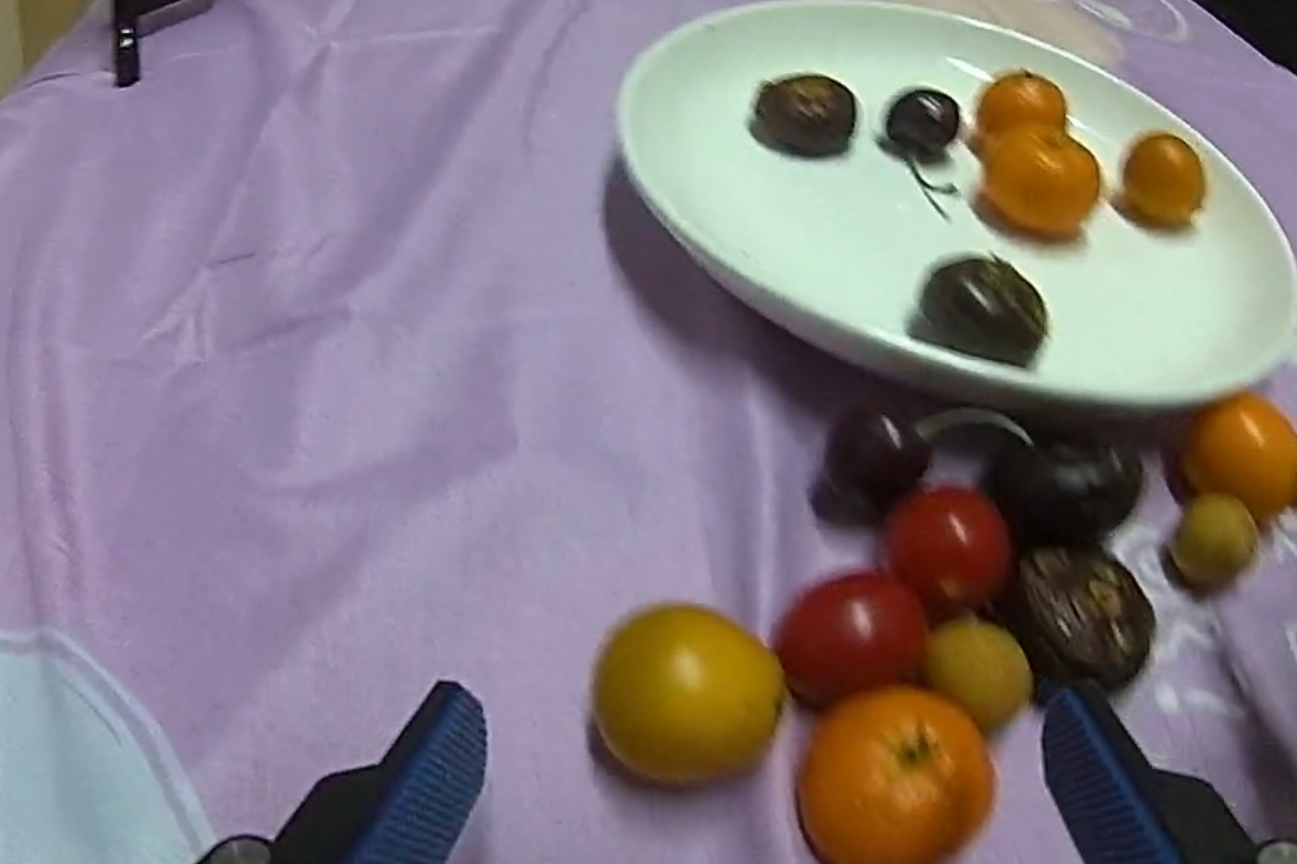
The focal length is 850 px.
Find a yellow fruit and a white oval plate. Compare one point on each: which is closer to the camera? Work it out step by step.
Yellow fruit: at (687, 699), depth ≈ 14.5 cm
White oval plate: at (1185, 319), depth ≈ 27.5 cm
Depths: 14.5 < 27.5
Closer to the camera: yellow fruit
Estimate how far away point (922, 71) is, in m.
0.357
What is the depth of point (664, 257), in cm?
26.5
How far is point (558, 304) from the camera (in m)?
0.245
